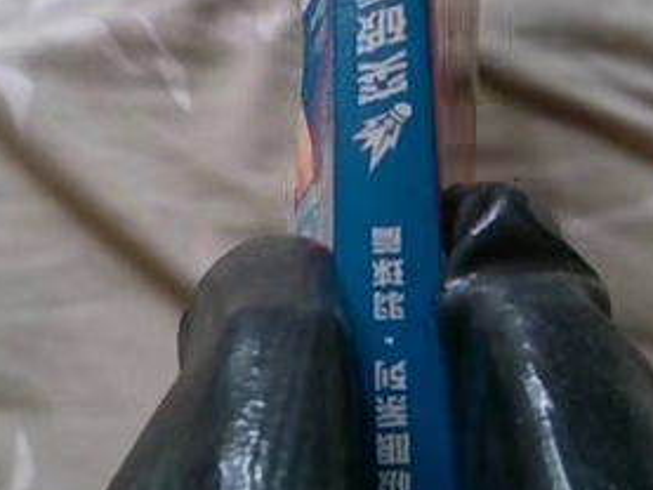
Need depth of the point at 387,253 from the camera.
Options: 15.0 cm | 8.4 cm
8.4 cm
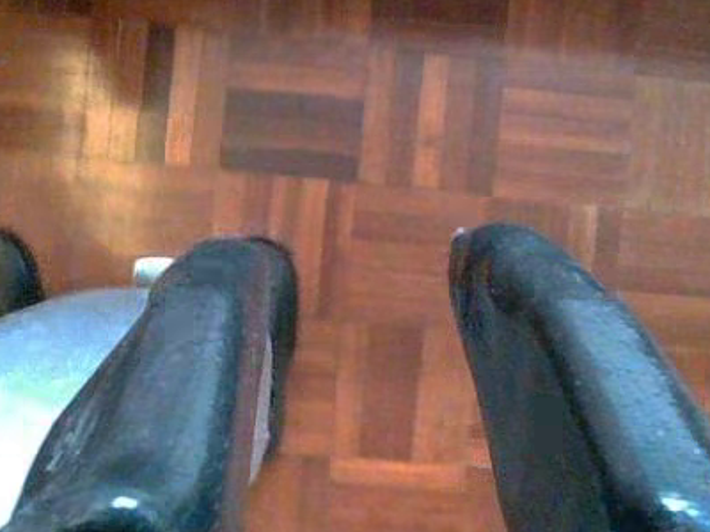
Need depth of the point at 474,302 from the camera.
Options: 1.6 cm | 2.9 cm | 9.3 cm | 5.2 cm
9.3 cm
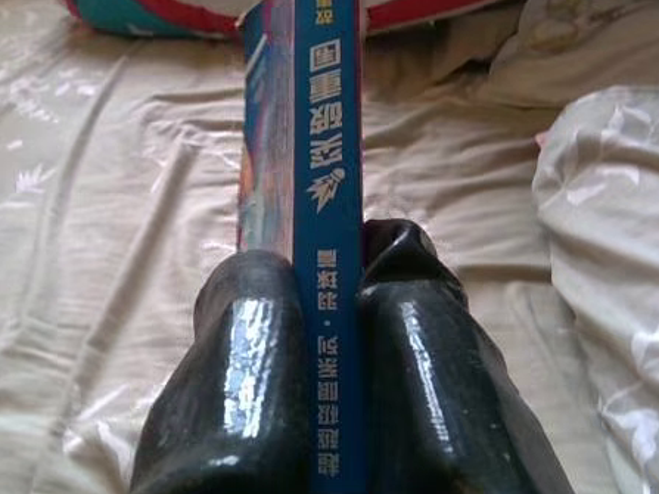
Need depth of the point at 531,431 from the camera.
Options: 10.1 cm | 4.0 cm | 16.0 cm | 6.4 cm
6.4 cm
